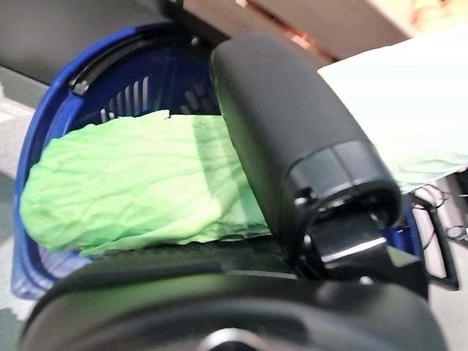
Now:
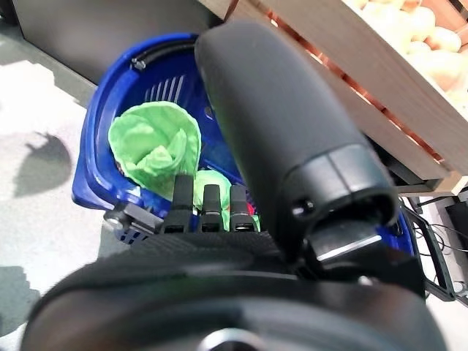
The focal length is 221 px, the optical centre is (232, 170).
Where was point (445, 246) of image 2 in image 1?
[443, 192]
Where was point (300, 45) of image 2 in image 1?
[278, 25]
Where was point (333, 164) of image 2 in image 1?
moved
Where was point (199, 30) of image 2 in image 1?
[152, 16]
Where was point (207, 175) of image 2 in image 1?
[194, 178]
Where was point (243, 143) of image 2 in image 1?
on the gripper
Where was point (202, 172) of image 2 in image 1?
[189, 175]
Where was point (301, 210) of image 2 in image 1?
on the gripper
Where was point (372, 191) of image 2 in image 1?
on the gripper
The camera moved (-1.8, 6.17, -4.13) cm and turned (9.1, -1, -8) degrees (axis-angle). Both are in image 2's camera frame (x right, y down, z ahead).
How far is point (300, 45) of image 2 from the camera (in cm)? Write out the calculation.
In image 1: (278, 25)
Lens distortion: small
With the camera's turn undone = (278, 25) rotated by (-9.1, 1, 8) degrees = (294, 77)
Parallax in y = 77 - 45 = 32 px
Pixels from centre = 77 - 170 = -93 px
Depth = (focal length × move down - pixels from centre × move ahead) / parallax = (221 × 6.17 - (-93) × (-4.13)) / 32 = (1363.57 - 384.09) / 32 = 979.48 / 32 = 30.6 cm
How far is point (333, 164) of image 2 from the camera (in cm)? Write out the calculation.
In image 1: it moved, so can't triangulate
Depth ≈ 4.9 cm
